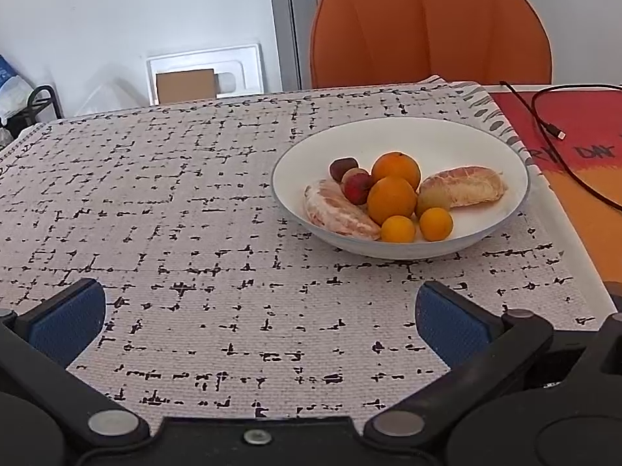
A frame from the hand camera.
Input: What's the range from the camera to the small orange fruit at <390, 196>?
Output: 0.349 m
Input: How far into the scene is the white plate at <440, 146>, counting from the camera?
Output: 0.432 m
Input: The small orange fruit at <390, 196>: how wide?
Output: 0.037 m
